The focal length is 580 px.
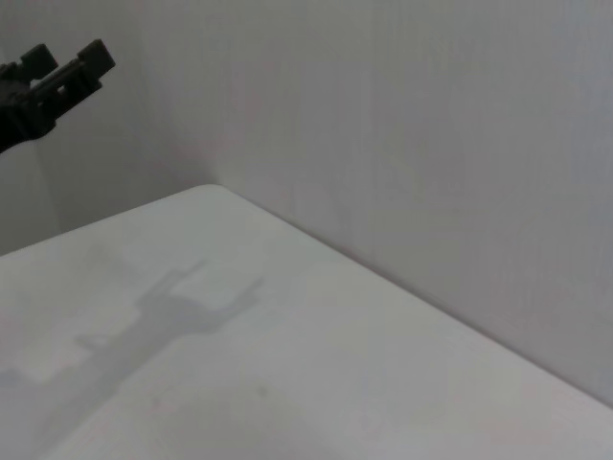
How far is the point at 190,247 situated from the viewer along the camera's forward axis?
61.9cm

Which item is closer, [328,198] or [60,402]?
[60,402]

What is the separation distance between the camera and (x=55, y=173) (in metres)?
1.28

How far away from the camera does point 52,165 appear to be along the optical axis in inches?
49.73

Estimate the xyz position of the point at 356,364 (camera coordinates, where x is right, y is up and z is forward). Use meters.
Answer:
(0.034, -0.105, 0.458)

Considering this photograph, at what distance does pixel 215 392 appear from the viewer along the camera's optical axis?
1.436 feet

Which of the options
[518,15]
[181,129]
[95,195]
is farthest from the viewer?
[95,195]

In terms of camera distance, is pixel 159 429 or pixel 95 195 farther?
pixel 95 195

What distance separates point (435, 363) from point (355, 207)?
0.17 m

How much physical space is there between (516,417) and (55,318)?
393 millimetres

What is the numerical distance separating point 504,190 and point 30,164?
123.6cm

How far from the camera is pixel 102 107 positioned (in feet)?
3.04

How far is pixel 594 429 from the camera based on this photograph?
39.8cm

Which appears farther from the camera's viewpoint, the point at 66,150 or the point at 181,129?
the point at 66,150

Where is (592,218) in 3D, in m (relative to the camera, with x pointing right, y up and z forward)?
(0.174, 0.008, 0.364)

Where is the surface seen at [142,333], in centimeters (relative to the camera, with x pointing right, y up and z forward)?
(-14.6, -8.8, 50.0)

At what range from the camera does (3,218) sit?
1.36 m

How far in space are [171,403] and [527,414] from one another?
0.26m

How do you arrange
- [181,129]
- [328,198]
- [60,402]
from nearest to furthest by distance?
[60,402], [328,198], [181,129]

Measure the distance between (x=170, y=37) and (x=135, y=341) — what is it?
37.6 centimetres

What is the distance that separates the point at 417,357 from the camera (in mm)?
462

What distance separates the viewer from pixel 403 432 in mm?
401

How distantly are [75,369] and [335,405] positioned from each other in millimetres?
211
